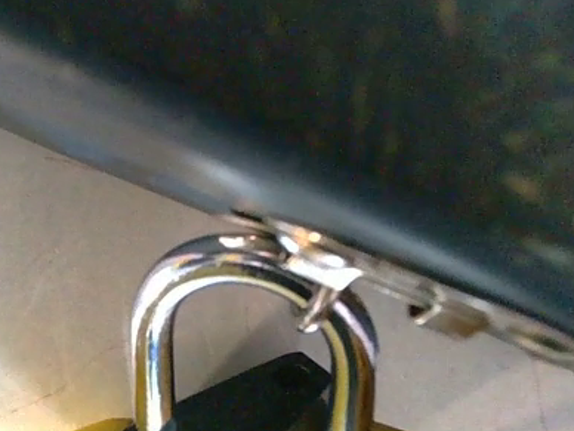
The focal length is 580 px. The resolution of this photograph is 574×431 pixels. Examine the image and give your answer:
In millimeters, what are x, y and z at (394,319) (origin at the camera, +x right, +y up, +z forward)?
(19, -18, 105)

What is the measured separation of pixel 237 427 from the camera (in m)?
0.075

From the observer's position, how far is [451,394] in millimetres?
108

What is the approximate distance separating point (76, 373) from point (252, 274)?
4.5 centimetres

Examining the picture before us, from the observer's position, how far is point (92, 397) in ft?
0.299

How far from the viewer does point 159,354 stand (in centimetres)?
6.6

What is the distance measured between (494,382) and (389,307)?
2.5 cm

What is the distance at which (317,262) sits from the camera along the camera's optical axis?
0.061m

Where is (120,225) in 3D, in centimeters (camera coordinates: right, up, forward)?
(-2.7, -0.2, 9.3)

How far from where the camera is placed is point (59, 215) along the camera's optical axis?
0.090 m

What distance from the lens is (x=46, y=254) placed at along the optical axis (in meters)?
0.089

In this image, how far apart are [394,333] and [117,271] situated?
5.0 centimetres

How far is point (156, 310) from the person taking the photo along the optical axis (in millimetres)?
63

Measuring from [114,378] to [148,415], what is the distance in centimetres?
2.6
